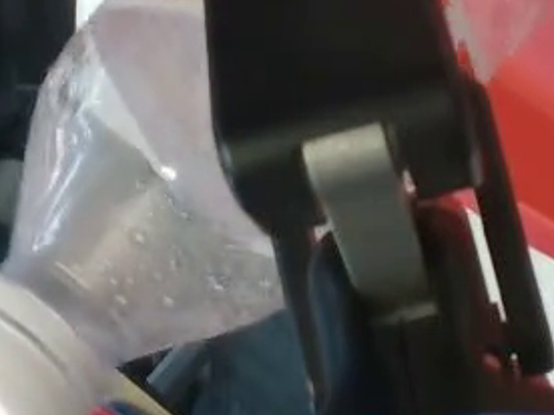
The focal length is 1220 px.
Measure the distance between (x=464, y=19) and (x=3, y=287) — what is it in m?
0.10

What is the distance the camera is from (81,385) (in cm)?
20.6

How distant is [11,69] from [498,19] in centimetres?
262.1

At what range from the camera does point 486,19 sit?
0.24 m

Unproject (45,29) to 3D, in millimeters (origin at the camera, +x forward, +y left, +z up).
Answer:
(2528, 481, 370)

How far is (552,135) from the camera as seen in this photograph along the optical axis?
16.58 inches

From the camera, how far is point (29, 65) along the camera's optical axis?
269.4cm

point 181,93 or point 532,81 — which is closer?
point 181,93

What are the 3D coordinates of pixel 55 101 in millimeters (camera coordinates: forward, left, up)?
(212, 39, 19)

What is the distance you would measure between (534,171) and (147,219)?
0.24m

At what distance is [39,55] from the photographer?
261.7 centimetres

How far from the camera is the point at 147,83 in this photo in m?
0.20

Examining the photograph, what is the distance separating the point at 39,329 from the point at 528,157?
0.845 feet

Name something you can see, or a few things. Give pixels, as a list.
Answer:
- clear bottle (117, 233)

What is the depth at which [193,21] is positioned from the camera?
0.666ft

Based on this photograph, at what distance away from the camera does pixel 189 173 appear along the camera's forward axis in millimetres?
201
